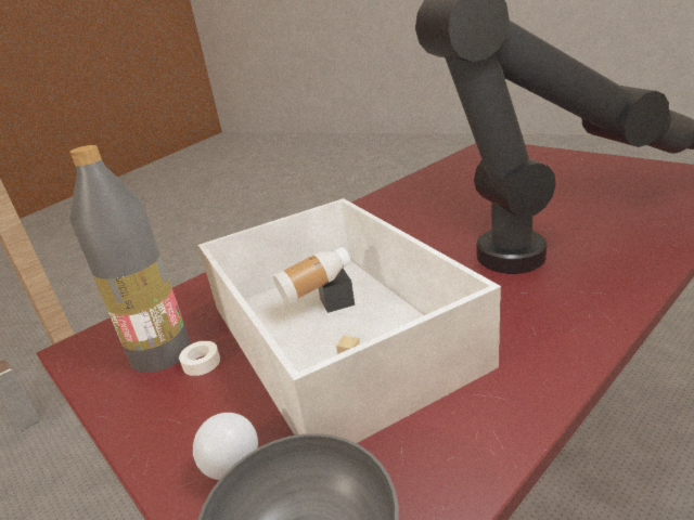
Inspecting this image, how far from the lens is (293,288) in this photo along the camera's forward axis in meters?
0.721

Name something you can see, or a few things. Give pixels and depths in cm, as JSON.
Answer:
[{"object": "cube", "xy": [337, 293], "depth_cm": 76.6}, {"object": "bottle", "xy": [310, 274], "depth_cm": 73.0}, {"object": "ball", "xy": [222, 443], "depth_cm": 49.7}]

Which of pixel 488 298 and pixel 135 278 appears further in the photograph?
pixel 135 278

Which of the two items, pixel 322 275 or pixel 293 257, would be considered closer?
pixel 322 275

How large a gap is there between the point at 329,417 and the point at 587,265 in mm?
525

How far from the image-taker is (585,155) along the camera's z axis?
126.2cm

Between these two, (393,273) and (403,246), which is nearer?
(403,246)

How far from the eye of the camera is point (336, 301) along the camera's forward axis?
773 mm

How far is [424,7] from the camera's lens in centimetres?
66.9

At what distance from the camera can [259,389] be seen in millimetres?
647

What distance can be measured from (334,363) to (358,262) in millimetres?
412

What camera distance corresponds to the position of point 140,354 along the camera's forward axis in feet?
2.267

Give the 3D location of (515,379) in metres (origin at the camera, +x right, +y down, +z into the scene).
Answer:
(0.204, 0.145, 0.605)

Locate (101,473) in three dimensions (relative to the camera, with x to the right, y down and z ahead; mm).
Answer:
(-669, 583, 1360)

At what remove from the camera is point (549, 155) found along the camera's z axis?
129.5 centimetres

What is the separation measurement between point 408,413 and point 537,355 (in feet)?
0.628

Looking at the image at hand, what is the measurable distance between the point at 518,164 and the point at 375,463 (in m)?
0.492

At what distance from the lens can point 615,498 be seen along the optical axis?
111.7 cm
